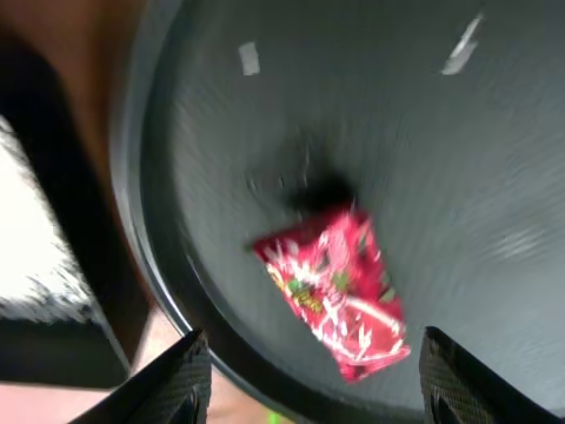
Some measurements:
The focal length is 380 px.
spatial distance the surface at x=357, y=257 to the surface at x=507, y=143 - 7.9 centimeters
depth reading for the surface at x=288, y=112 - 15.9 centimeters
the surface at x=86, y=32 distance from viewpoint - 16.0 centimeters
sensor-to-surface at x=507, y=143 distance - 14.9 centimeters
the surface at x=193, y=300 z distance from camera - 22.0 centimeters
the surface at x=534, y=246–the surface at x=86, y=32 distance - 21.9 centimeters
